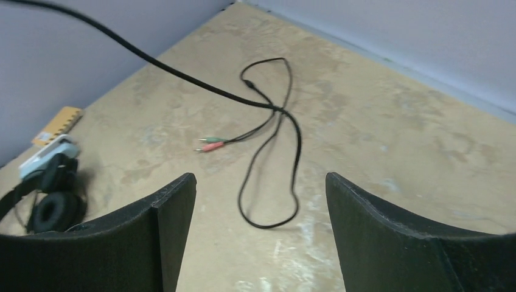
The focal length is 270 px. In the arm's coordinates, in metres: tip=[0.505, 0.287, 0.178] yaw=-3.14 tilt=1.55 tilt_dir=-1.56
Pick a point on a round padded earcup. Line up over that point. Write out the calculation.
Round padded earcup: pixel (54, 216)
Spot straight below the gripper: (310, 255)
Error right in the picture ≈ -0.354 m
Error up in the picture ≈ 0.072 m
Picture right, in the arm's axes = (cos(yaw), sin(yaw)) = (cos(-3.14), sin(-3.14)) = (-1.000, -0.002)
Picture up, in the arm's axes = (-sin(yaw), cos(yaw)) = (0.002, -1.000)
Move = error right × picture right + error up × picture up = -0.354 × (-1.000, -0.002) + 0.072 × (0.002, -1.000) = (0.354, -0.071) m
Target = tip + move = (0.505, 0.287) + (0.354, -0.071) = (0.859, 0.216) m
Distance to move = √(0.354² + (-0.071)²) = 0.361 m
Lined up to begin with (within 0.02 m)? 0.361 ≥ 0.02, so no
